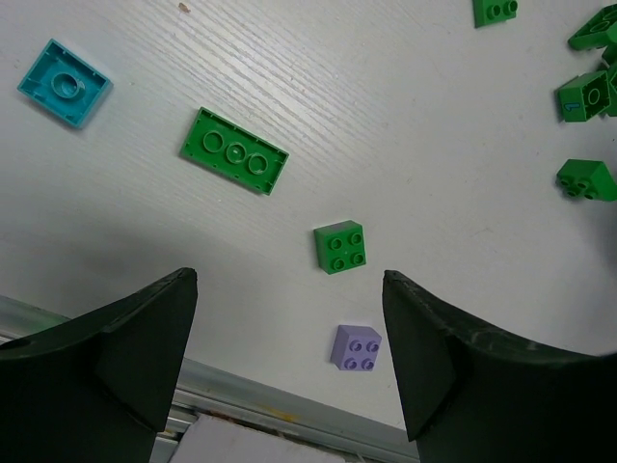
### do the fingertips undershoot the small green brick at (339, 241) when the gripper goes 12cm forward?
no

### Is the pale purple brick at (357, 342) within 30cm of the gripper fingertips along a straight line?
yes

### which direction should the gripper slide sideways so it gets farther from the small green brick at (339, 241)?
left

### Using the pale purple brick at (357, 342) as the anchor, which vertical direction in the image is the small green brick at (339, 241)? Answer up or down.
up

